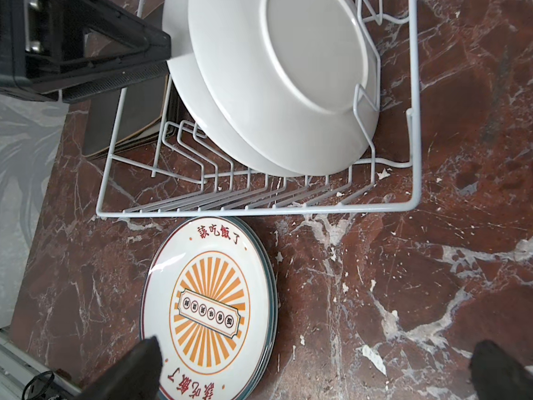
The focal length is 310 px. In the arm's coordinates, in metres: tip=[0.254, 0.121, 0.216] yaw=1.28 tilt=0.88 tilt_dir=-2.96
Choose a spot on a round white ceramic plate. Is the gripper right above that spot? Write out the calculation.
Round white ceramic plate: at (284, 52)
Going straight down, the gripper lands at: (427, 300)
Gap right in the picture ~ -0.058 m
Gap up in the picture ~ 0.165 m
Picture right, in the arm's axes = (cos(yaw), sin(yaw)) = (cos(1.28), sin(1.28)) = (0.287, 0.958)
Picture up, in the arm's axes = (-sin(yaw), cos(yaw)) = (-0.958, 0.287)
Move = gap right * picture right + gap up * picture up = -0.058 * (0.287, 0.958) + 0.165 * (-0.958, 0.287) = (-0.175, -0.008) m
Target = tip + move = (0.254, 0.121) + (-0.175, -0.008) = (0.079, 0.113) m
Distance to move = sqrt((-0.175)**2 + (-0.008)**2) = 0.175 m
Lined up (within 0.02 m)? 0.175 >= 0.02, so no
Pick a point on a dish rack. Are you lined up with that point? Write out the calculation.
Dish rack: at (225, 190)
Going straight down, the gripper lands at: (427, 300)
Gap right in the picture ~ -0.241 m
Gap up in the picture ~ 0.121 m
Picture right, in the arm's axes = (cos(yaw), sin(yaw)) = (cos(1.28), sin(1.28)) = (0.287, 0.958)
Picture up, in the arm's axes = (-sin(yaw), cos(yaw)) = (-0.958, 0.287)
Move = gap right * picture right + gap up * picture up = -0.241 * (0.287, 0.958) + 0.121 * (-0.958, 0.287) = (-0.185, -0.196) m
Target = tip + move = (0.254, 0.121) + (-0.185, -0.196) = (0.069, -0.075) m
Distance to move = sqrt((-0.185)**2 + (-0.196)**2) = 0.270 m
Lined up (within 0.02 m)? 0.270 >= 0.02, so no
